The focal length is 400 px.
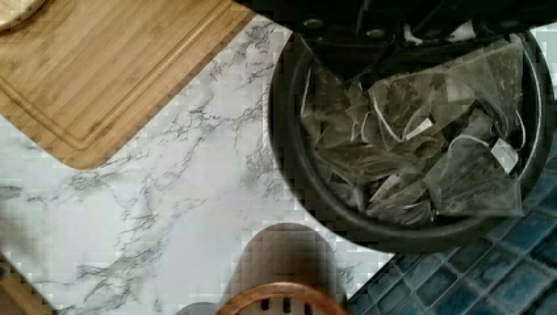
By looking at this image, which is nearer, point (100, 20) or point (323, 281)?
point (323, 281)

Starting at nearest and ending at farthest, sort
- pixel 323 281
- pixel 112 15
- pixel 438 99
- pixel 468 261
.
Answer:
pixel 438 99 → pixel 323 281 → pixel 468 261 → pixel 112 15

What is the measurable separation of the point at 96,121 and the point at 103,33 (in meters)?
0.074

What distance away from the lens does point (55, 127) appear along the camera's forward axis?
0.348 m

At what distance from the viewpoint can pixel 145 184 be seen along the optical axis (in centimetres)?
36.5

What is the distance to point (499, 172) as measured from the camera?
208 mm

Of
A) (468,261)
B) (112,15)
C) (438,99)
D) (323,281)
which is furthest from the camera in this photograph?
(112,15)

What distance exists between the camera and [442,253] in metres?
0.323

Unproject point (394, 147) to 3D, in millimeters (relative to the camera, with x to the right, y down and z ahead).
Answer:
(57, -3, 212)

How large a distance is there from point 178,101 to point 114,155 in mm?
75

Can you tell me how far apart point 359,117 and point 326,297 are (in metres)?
0.098

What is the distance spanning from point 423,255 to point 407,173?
0.524ft

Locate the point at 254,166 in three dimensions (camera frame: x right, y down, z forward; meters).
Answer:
(-0.027, 0.011, 0.363)

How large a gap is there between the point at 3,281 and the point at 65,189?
93 mm

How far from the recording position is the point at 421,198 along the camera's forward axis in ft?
0.710

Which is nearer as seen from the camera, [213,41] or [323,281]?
[323,281]

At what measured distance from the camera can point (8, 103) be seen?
0.350m

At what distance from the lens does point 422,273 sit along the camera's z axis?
32.3cm

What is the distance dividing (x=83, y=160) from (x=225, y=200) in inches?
4.92

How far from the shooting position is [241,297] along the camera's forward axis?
0.721 feet

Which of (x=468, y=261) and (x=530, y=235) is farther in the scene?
(x=468, y=261)

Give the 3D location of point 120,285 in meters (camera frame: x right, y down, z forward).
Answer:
(-0.149, 0.120, 0.369)

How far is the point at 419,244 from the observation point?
221 millimetres
